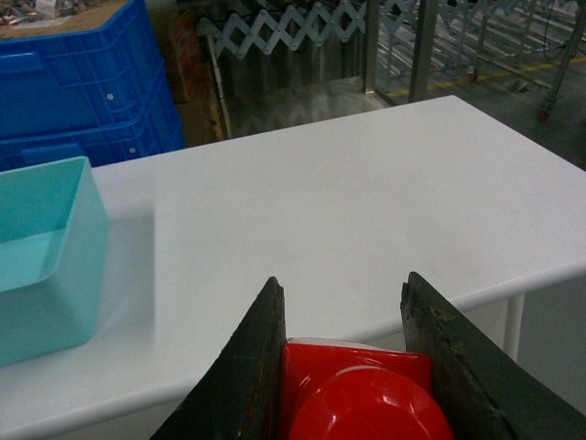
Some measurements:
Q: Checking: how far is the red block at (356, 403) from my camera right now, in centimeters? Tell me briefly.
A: The red block at (356, 403) sits 6.4cm from the camera.
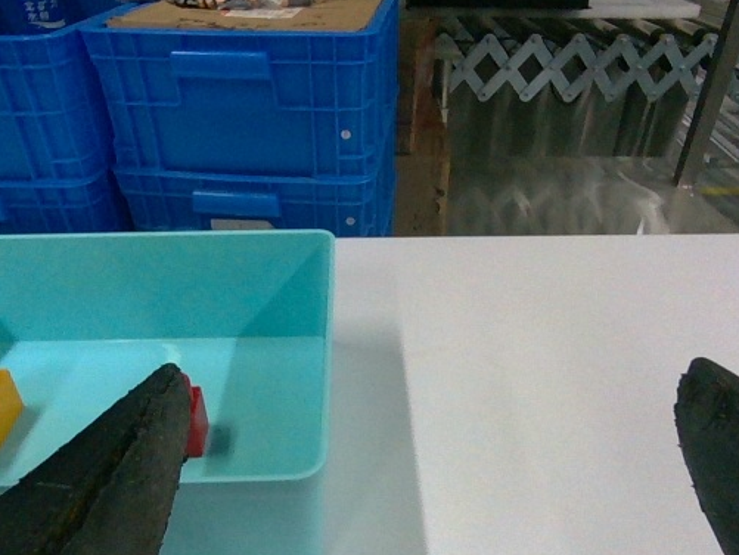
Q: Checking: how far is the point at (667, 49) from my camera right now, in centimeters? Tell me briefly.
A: The point at (667, 49) sits 143.0cm from the camera.
